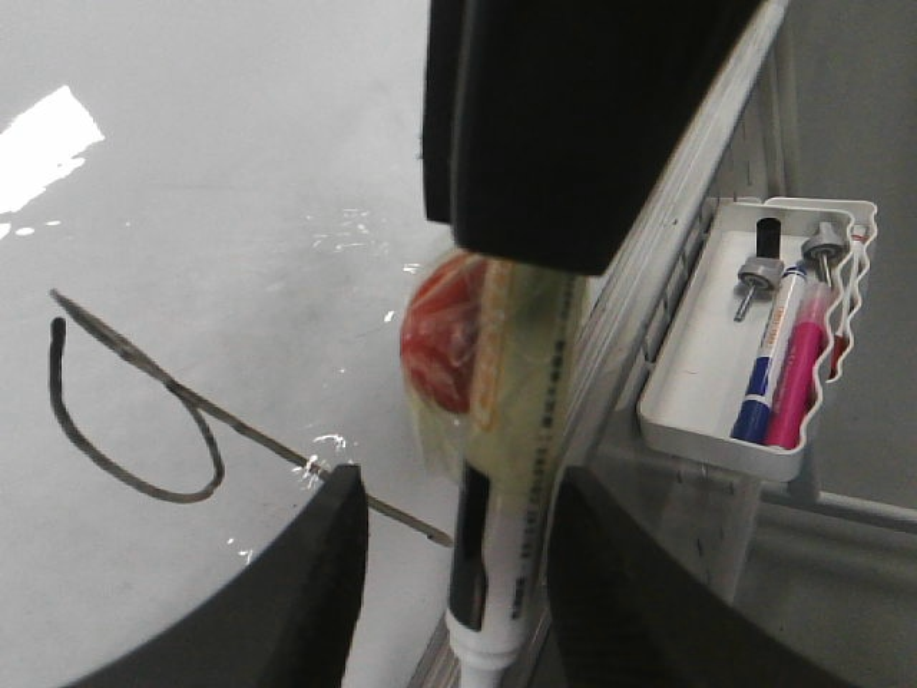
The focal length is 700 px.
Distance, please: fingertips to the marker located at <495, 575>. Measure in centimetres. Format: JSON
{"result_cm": 1.1}
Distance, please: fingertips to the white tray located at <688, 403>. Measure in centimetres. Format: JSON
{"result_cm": 33.5}
